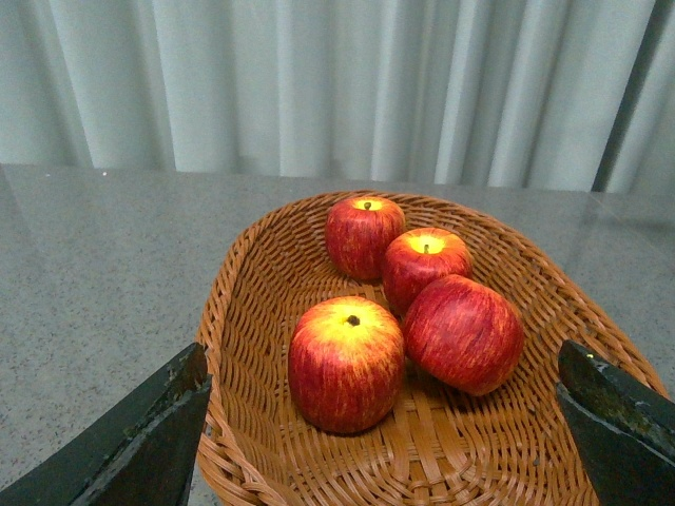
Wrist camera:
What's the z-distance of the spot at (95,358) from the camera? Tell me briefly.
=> Roughly 30.1 cm.
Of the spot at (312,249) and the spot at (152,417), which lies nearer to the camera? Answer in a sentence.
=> It looks like the spot at (152,417) is nearer.
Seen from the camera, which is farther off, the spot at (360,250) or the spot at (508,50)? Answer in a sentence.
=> It would be the spot at (508,50).
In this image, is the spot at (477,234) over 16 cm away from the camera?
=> Yes.
